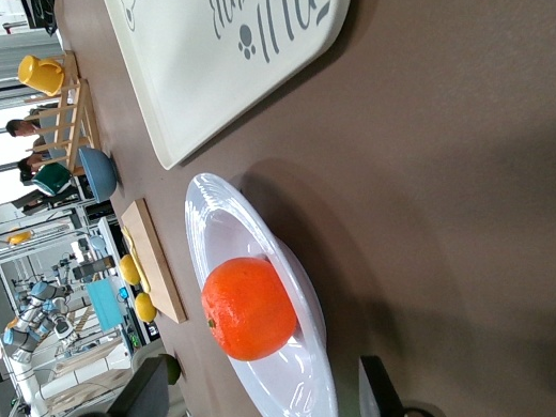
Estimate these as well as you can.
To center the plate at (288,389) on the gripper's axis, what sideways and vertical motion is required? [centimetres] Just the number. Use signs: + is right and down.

(1.1, 9.1)

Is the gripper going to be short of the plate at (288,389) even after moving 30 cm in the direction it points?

nope

